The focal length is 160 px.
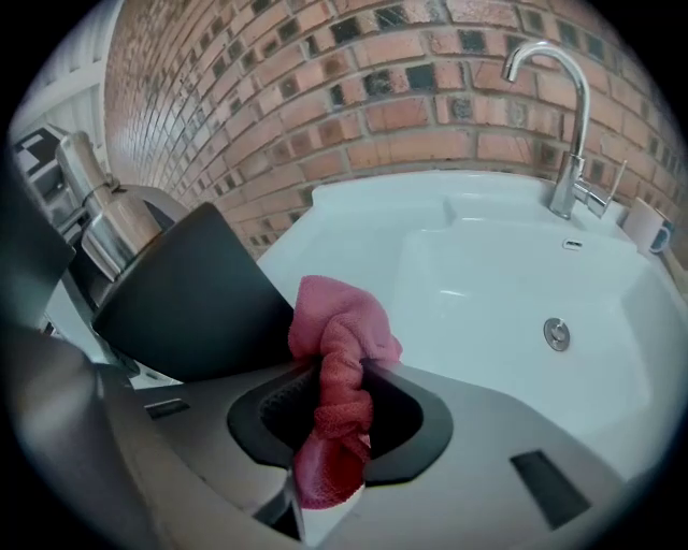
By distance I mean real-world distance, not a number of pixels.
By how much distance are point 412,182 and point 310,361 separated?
34.1 centimetres

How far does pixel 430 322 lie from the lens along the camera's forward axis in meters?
0.212

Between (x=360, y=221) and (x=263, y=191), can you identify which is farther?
(x=263, y=191)

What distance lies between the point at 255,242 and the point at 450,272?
0.725m

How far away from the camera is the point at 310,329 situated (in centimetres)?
10.4

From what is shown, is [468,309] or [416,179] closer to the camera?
[468,309]

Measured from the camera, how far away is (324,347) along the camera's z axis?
0.319 feet

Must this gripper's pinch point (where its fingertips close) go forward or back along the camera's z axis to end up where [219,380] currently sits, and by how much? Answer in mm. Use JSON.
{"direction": "back", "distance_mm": 51}

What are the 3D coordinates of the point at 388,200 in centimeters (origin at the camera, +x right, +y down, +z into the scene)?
(9.6, -15.3, 30.9)

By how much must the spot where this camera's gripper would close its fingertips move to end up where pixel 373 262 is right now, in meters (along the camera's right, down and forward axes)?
(0.051, -0.070, 0.117)

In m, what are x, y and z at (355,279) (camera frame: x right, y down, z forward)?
(0.018, 0.006, 0.213)

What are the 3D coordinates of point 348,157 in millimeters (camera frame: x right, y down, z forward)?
(15, -254, 306)

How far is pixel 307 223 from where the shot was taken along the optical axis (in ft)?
1.064

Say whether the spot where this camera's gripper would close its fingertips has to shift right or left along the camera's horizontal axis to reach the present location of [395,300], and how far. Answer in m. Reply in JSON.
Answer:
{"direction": "right", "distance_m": 0.070}

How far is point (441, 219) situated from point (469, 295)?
12.9cm

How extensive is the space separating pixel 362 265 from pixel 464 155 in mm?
289

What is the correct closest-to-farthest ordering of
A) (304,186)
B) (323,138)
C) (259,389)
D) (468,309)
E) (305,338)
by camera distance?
(259,389), (305,338), (468,309), (323,138), (304,186)

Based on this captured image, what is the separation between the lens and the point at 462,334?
197 millimetres

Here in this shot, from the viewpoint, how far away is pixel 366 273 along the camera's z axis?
0.215 m

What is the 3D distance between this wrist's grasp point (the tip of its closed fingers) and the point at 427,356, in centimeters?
16.2

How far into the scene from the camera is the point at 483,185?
0.222 meters

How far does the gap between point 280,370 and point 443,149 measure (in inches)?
15.38

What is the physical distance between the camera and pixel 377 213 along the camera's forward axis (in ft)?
1.006

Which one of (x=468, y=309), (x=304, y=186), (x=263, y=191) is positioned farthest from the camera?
(x=263, y=191)

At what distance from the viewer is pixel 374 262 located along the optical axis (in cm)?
22.3

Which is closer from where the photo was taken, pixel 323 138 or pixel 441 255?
pixel 441 255

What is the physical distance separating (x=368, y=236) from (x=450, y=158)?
0.227 metres
